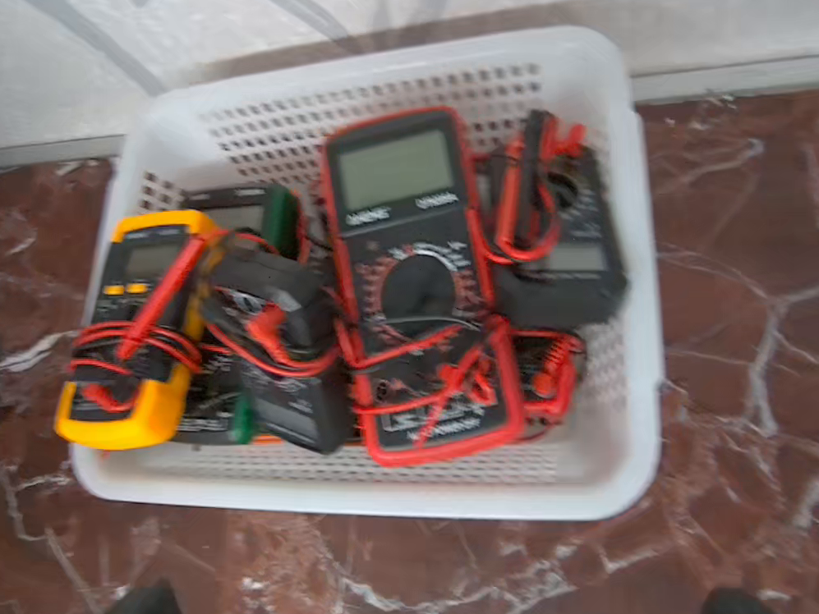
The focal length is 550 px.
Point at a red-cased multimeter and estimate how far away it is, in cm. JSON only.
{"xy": [438, 388], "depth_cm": 28.7}
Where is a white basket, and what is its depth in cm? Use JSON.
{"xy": [224, 132], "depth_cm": 42.3}
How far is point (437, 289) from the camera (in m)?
0.305
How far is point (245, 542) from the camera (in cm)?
41.6
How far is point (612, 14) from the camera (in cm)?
40.2
